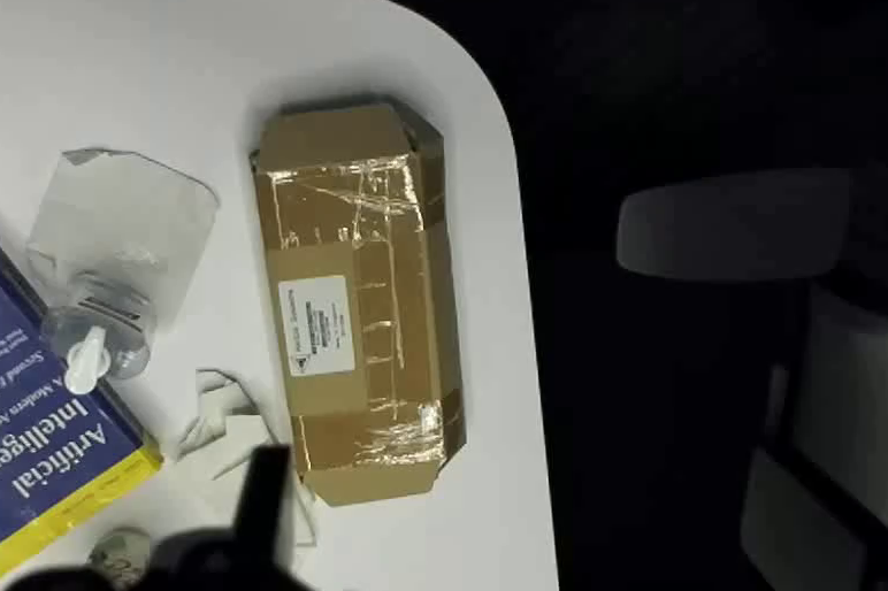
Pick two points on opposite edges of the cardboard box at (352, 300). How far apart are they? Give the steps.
Actual span ≈ 14.7 cm
Opposite edges: (274, 312), (453, 285)
Apparent span = √((453 − 274)² + (312 − 285)²) = 181 px
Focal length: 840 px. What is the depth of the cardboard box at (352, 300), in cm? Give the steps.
Depth = focal length × actual span ÷ apparent span = 840 × 14.7 ÷ 181 = 68.2 cm
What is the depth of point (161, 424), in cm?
70.5
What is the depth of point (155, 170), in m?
0.64
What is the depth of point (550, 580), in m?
0.82
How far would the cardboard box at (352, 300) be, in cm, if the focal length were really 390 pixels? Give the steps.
Depth = focal length × actual span ÷ apparent span = 390 × 14.7 ÷ 181 = 31.7 cm
